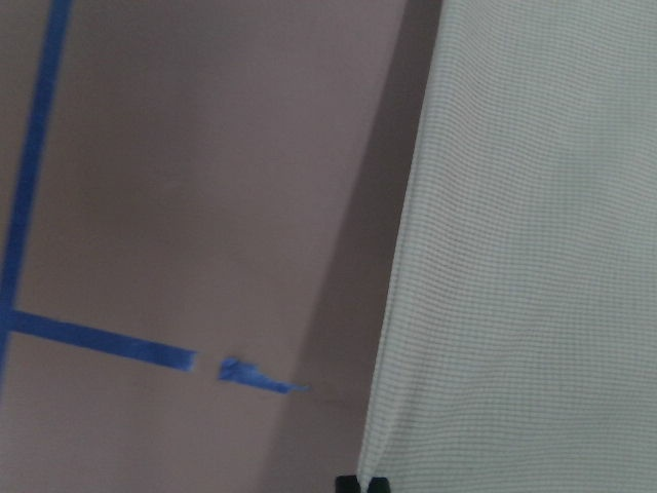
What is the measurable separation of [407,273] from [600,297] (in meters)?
0.097

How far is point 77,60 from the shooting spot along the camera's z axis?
218mm

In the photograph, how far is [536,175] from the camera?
0.693 ft

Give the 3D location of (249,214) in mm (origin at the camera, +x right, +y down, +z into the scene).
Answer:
(-36, -16, 215)

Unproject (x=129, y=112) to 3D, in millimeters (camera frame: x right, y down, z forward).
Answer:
(-91, -62, 217)

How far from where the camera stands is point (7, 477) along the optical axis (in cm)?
22.3

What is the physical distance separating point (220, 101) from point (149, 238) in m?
0.070

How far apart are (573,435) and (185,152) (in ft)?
0.694

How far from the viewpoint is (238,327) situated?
0.217m

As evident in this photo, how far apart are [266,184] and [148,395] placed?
11.1 cm

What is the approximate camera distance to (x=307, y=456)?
0.707 ft

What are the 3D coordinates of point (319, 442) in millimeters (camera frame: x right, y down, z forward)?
(-4, 87, 215)

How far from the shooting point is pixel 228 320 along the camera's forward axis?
0.711 feet

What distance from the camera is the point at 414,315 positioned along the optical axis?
0.179 m

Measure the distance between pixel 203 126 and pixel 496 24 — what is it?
13.7cm

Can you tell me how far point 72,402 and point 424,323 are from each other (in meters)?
0.165

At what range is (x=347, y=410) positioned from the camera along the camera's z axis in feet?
0.705

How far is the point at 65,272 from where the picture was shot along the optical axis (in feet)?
0.718
